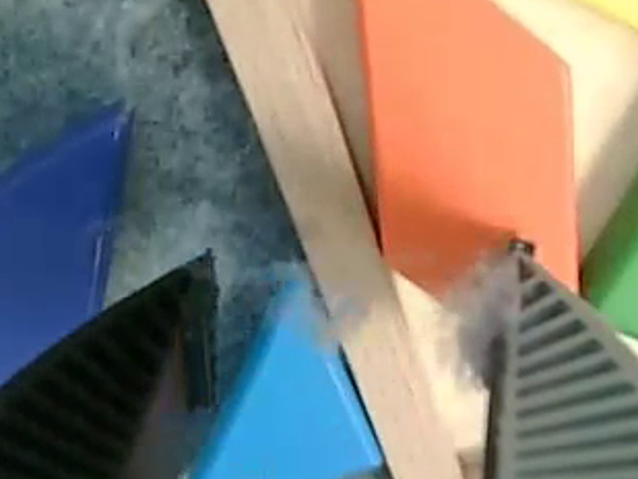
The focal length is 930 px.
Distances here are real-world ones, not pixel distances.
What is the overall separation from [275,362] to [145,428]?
0.036 m

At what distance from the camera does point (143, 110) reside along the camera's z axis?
0.418 ft

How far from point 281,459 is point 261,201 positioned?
1.54 inches

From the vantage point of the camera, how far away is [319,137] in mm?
120

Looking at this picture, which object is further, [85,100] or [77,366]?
[85,100]

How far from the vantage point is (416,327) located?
136 mm

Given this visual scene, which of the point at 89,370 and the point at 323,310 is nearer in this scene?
the point at 89,370

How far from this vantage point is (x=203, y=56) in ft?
0.407

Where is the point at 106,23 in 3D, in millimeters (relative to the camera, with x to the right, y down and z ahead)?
(-29, -29, 122)

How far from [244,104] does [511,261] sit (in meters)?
0.041

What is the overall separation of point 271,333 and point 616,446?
0.055 m

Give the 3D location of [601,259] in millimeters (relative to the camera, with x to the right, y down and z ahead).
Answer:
(38, 2, 132)

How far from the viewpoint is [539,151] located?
121 mm

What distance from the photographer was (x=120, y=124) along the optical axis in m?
0.121

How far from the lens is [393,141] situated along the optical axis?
12.0cm

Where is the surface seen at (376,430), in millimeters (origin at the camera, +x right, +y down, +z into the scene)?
(8, 28, 141)

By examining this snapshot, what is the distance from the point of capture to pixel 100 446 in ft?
0.317

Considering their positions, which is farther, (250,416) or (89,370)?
(250,416)

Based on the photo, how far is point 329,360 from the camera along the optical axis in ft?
0.445
